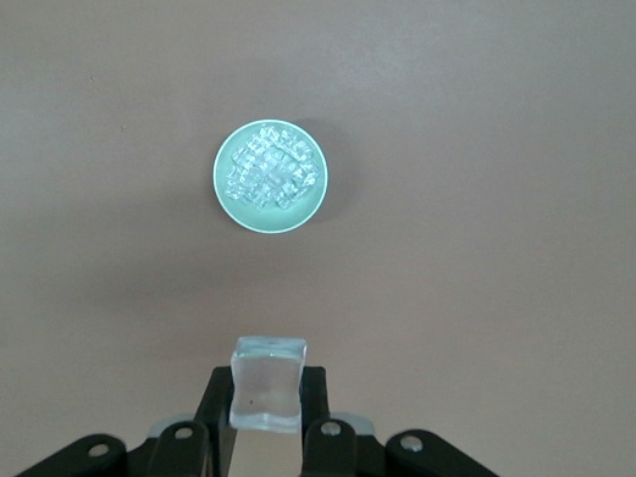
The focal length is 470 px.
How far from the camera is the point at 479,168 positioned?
598mm

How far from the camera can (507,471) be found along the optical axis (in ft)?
2.359

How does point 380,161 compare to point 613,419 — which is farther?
point 613,419

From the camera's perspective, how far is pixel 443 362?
0.669 m

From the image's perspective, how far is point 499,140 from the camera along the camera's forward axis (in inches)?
23.19

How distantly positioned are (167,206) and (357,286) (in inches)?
10.62

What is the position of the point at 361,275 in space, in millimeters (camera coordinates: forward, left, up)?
(633, -58, -48)

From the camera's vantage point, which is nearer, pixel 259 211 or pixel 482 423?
pixel 259 211

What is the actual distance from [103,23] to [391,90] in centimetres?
35.7

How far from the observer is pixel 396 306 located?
0.645 meters

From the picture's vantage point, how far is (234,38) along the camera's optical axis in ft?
1.813

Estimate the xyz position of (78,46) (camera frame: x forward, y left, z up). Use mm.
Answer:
(551, 291, 233)

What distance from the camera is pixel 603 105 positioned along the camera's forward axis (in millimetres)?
579

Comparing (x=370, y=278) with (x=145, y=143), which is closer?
(x=145, y=143)

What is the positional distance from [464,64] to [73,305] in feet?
1.969

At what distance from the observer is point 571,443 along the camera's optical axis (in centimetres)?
70.6

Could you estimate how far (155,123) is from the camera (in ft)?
1.894

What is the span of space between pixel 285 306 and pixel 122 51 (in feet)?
1.257

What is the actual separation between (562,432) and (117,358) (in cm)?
64.6

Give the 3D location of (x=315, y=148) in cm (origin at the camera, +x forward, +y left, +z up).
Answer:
(54.3, 0.3, 10.5)

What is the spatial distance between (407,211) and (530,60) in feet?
0.762
